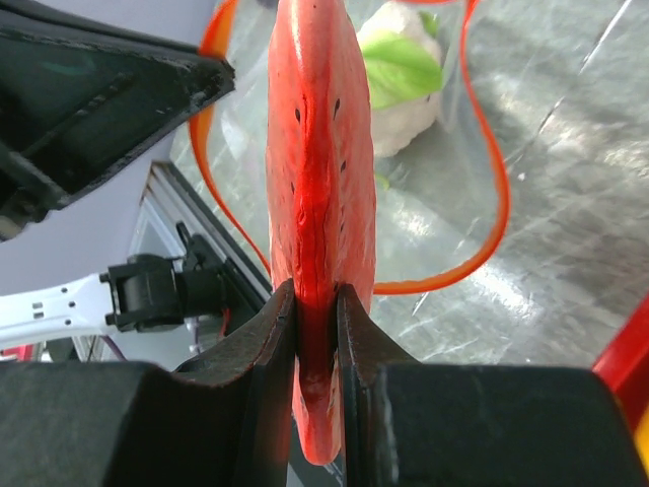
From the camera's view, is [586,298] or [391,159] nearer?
[586,298]

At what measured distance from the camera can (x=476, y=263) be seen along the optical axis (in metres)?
0.321

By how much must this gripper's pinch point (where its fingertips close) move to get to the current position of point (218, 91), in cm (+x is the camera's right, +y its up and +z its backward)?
(-4.1, 7.9, -1.1)

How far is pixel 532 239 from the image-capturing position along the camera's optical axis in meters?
0.292

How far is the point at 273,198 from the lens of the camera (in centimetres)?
13.2

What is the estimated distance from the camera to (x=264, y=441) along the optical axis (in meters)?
0.067

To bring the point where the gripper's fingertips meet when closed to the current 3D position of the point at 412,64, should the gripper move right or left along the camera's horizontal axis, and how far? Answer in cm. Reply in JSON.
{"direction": "right", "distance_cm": 5.5}

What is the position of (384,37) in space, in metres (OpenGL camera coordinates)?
(0.034, 0.132, -0.256)

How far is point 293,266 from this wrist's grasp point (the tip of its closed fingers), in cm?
2.9

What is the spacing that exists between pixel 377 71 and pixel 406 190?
5.31 inches

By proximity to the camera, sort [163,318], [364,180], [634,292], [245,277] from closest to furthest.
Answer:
[364,180], [634,292], [163,318], [245,277]

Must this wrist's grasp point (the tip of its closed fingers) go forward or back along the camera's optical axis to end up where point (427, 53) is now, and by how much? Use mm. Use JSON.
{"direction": "forward", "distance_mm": 99}

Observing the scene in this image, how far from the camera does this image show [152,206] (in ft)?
2.298

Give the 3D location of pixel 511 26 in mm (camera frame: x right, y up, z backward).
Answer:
(137, 164, -302)

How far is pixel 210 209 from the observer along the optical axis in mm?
585

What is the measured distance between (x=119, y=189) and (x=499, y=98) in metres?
0.640

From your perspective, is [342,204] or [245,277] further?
[245,277]

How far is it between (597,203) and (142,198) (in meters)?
0.705

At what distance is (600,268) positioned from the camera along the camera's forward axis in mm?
263

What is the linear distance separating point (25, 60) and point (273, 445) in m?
0.151

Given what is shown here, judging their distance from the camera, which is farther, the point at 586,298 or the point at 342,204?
the point at 586,298

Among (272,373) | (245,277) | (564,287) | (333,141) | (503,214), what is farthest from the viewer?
(245,277)

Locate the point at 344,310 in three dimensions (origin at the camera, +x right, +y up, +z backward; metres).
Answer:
(0.003, -0.019, -0.111)

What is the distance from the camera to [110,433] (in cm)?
3.0

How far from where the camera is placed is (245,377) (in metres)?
0.060

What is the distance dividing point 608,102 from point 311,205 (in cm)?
25.4

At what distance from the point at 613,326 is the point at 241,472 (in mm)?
280
